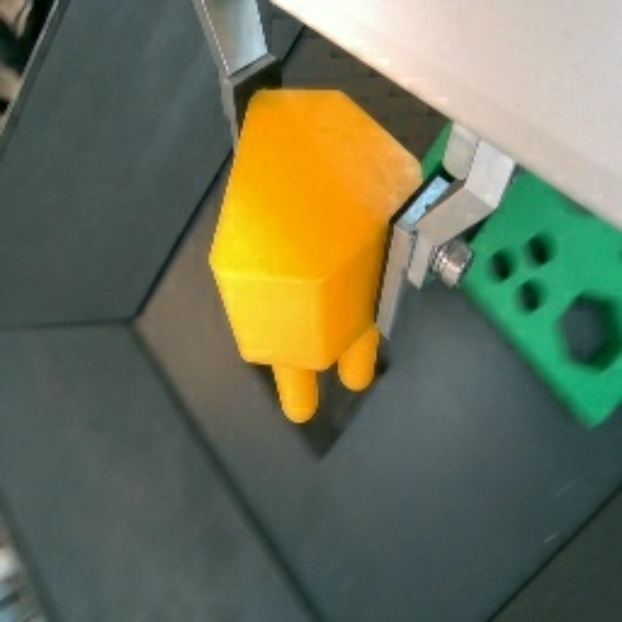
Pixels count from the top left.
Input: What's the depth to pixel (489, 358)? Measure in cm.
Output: The camera is 39.1 centimeters from pixel (489, 358).
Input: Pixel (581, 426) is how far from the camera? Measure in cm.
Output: 36.3 centimeters, roughly.
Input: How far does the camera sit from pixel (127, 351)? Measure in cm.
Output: 53.0 centimeters or so.
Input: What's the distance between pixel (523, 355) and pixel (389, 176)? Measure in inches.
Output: Somewhere around 13.0 inches.
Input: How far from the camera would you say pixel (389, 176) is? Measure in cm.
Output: I'd say 12.2 centimeters.
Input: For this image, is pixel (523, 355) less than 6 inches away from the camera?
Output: no
